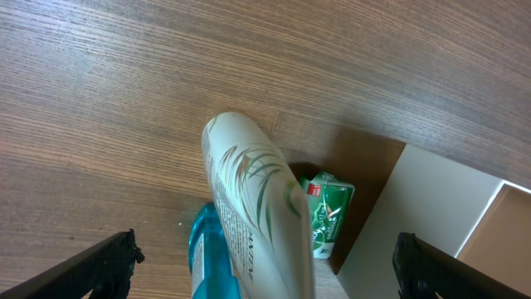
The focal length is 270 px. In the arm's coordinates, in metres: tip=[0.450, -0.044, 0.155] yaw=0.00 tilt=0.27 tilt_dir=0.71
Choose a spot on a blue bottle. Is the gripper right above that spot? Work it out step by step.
Blue bottle: at (214, 281)
Going straight down, the gripper lands at: (228, 137)
Error right in the picture ≈ -0.018 m
Error up in the picture ≈ -0.077 m
Picture right, in the arm's axes = (cos(yaw), sin(yaw)) = (cos(0.00), sin(0.00)) = (1.000, 0.000)
Picture up, in the arm's axes = (-sin(yaw), cos(yaw)) = (0.000, 1.000)
Move = error right · picture right + error up · picture up = -0.018 · (1.000, 0.000) + (-0.077) · (0.000, 1.000) = (-0.018, -0.077) m
New position = tip + move = (0.450, -0.044) + (-0.018, -0.077) = (0.432, -0.121) m
Distance to move = √((-0.018)² + (-0.077)²) = 0.079 m
Lined up (within 0.02 m)? 0.079 ≥ 0.02, so no
